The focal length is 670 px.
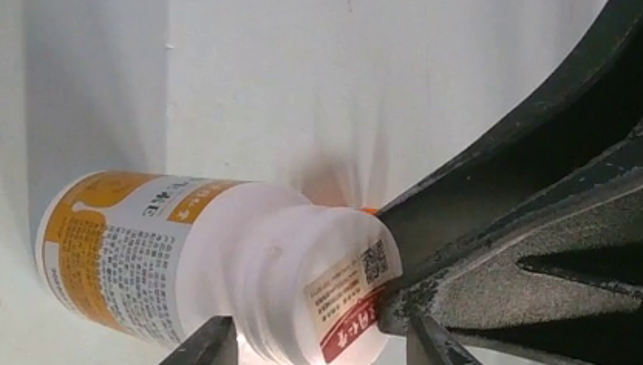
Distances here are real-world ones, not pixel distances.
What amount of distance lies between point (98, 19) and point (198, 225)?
0.093m

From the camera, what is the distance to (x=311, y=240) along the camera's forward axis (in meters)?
0.146

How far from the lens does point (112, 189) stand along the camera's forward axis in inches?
7.67

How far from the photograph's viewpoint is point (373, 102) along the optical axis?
1.095 ft

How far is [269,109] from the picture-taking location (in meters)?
0.279

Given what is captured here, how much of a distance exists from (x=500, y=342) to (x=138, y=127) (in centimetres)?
14.1

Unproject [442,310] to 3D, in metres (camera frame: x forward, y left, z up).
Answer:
(0.157, -0.029, -0.031)

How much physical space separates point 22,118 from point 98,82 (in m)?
0.028

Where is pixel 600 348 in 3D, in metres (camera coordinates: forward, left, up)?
(0.162, -0.070, -0.042)

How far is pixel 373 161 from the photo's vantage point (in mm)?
336

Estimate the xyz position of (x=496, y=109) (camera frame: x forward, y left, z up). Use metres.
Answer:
(0.436, -0.114, 0.047)

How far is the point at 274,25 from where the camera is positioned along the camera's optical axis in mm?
279

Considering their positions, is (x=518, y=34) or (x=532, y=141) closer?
(x=532, y=141)

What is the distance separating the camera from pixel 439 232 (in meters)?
0.181

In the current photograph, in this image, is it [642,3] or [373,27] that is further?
[373,27]

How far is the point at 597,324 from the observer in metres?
0.164

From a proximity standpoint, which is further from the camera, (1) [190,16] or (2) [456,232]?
(1) [190,16]

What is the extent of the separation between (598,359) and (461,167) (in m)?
0.060

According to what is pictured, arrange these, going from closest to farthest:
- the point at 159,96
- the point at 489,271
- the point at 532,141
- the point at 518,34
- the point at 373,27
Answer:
the point at 489,271 → the point at 532,141 → the point at 159,96 → the point at 373,27 → the point at 518,34

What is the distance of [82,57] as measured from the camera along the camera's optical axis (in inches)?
8.48

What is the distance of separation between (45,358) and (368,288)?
11.7 cm

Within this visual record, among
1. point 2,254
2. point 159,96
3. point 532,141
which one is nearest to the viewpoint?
point 532,141

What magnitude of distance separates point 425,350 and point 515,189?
0.244ft
